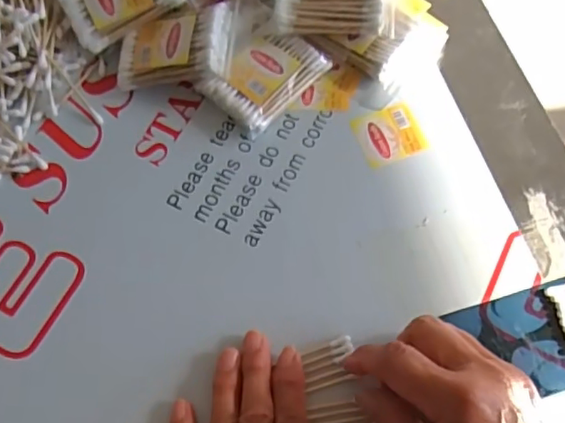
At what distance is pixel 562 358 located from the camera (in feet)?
1.082

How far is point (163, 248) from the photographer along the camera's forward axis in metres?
0.359

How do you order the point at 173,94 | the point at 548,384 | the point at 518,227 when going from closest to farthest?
the point at 548,384
the point at 518,227
the point at 173,94

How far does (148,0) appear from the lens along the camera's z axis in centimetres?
38.9

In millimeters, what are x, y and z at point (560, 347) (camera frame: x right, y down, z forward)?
(162, 80, 331)

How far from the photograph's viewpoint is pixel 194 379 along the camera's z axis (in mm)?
327

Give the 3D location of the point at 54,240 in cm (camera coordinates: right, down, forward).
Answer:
(-14.6, 1.9, 36.6)

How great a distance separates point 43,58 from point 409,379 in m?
0.312

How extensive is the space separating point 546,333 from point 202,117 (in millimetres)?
260

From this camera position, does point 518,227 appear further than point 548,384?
Yes

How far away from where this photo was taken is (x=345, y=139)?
38.8 cm

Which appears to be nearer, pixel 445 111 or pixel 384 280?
pixel 384 280

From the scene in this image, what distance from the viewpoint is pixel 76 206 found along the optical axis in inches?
14.78

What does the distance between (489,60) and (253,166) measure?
0.187 metres

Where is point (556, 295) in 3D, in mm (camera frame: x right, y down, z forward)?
(164, 50, 341)

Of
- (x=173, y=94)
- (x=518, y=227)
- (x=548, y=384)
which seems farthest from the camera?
(x=173, y=94)

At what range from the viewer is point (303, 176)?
1.243ft

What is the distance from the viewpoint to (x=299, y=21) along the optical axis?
38.6cm

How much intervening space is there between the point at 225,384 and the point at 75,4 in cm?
27.2

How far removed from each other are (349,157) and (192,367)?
168 millimetres

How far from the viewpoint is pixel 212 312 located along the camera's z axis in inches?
13.51

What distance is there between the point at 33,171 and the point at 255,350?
0.640ft
